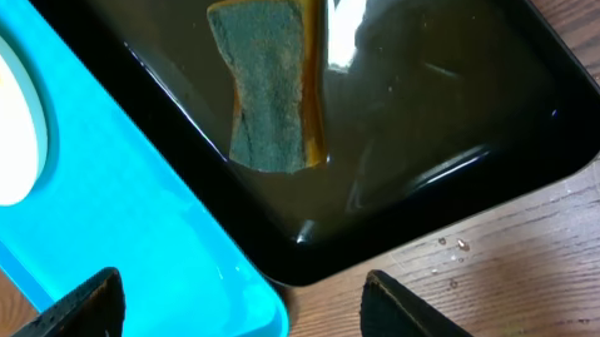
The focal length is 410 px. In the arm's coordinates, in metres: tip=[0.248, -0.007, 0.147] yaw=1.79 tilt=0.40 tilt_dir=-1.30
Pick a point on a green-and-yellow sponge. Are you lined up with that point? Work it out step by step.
Green-and-yellow sponge: pixel (271, 77)
Spot straight below the gripper: (351, 96)
Error right in the picture ≈ -0.039 m
Error up in the picture ≈ 0.011 m
Picture right, in the arm's axes = (cos(yaw), sin(yaw)) = (cos(1.79), sin(1.79)) = (-0.217, 0.976)
Picture up, in the arm's axes = (-sin(yaw), cos(yaw)) = (-0.976, -0.217)
Move = error right × picture right + error up × picture up = -0.039 × (-0.217, 0.976) + 0.011 × (-0.976, -0.217) = (-0.002, -0.040) m
Goal = tip + move = (0.248, -0.007) + (-0.002, -0.040) = (0.246, -0.047) m
Length of the move = √((-0.002)² + (-0.040)²) = 0.040 m
Lined up (within 0.02 m)? 0.040 ≥ 0.02, so no
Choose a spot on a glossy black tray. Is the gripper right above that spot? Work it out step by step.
Glossy black tray: pixel (495, 68)
Spot straight below the gripper: (351, 96)
Error right in the picture ≈ 0.063 m
Error up in the picture ≈ 0.023 m
Picture right, in the arm's axes = (cos(yaw), sin(yaw)) = (cos(1.79), sin(1.79)) = (-0.217, 0.976)
Picture up, in the arm's axes = (-sin(yaw), cos(yaw)) = (-0.976, -0.217)
Move = error right × picture right + error up × picture up = 0.063 × (-0.217, 0.976) + 0.023 × (-0.976, -0.217) = (-0.036, 0.056) m
Goal = tip + move = (0.248, -0.007) + (-0.036, 0.056) = (0.212, 0.049) m
Length of the move = √((-0.036)² + 0.056²) = 0.067 m
Lined up (within 0.02 m)? 0.067 ≥ 0.02, so no
